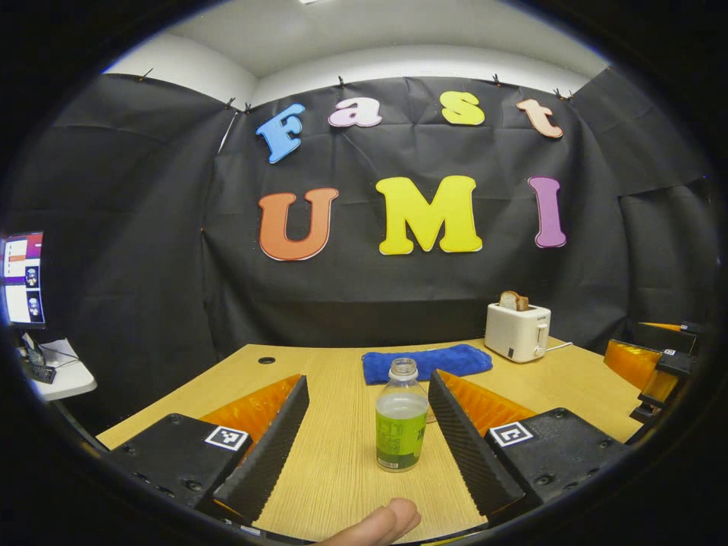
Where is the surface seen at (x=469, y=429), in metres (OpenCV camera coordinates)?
(0.044, 0.074, 0.074)

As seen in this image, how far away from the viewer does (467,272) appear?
2.282 feet

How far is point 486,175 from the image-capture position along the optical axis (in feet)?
2.222

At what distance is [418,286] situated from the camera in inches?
28.16

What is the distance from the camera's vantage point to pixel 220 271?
79.9 centimetres

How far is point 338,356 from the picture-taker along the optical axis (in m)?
0.670

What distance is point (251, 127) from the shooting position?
0.832 metres

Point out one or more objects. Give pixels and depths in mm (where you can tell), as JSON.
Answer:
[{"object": "wooden table", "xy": [336, 470]}, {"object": "clear water bottle", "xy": [400, 420]}, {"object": "small white side table", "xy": [61, 375]}, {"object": "white toaster", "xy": [516, 331], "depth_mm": 520}, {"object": "blue towel", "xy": [427, 362], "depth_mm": 556}, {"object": "monitor", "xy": [23, 277]}]

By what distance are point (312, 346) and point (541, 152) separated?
1189mm

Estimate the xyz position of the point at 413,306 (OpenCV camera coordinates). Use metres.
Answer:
(0.151, 0.116, 0.719)

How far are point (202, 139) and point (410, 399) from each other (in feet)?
3.959

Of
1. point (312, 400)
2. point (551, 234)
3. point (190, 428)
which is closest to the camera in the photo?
point (190, 428)

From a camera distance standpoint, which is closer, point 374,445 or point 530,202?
point 374,445

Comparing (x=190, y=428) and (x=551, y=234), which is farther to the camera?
(x=551, y=234)

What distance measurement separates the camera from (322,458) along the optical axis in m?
0.238

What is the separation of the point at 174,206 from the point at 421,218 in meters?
0.873

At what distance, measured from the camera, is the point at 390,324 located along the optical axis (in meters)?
0.739

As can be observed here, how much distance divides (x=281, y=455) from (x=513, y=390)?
0.498 m
